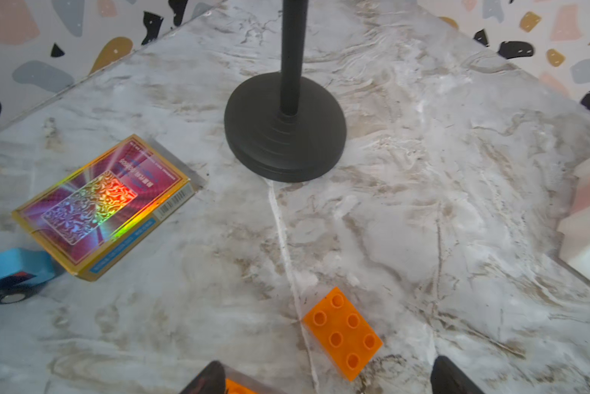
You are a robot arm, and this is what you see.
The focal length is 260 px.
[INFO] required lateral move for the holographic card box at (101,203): left
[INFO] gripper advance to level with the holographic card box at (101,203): 10.3 cm
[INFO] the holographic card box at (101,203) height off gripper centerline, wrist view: up: 2.6 cm
